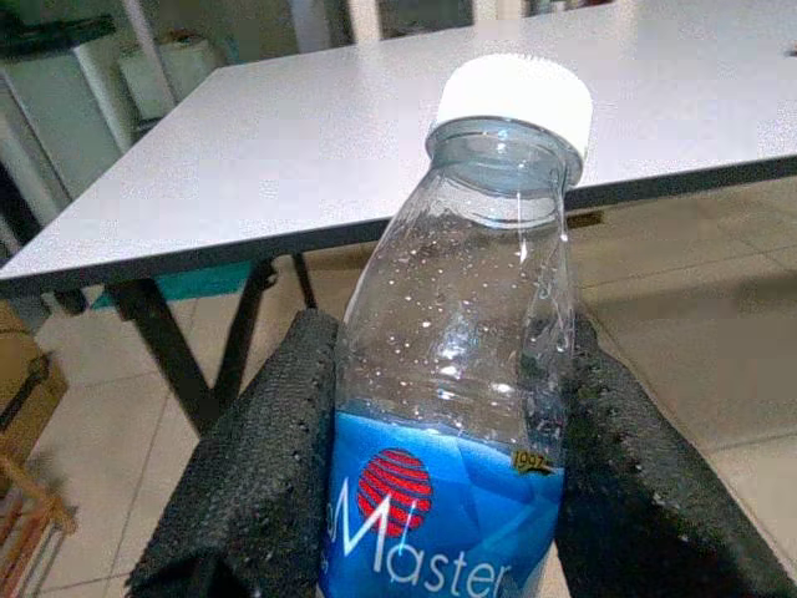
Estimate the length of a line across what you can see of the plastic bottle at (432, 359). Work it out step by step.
True span ≈ 3.5 cm
Edges: (339, 353), (570, 369)
Span in pixels = √((570 − 339)² + (369 − 353)²) = 232 px
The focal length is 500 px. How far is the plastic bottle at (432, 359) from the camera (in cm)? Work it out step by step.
Depth = focal length × true span / span in pixels = 500 × 3.5 / 232 = 7.5 cm
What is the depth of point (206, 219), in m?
0.37
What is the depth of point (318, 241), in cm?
34.4
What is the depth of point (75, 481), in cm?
100.7
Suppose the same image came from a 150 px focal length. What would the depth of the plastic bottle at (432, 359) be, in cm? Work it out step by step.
Depth = focal length × true span / span in pixels = 150 × 3.5 / 232 = 2.3 cm
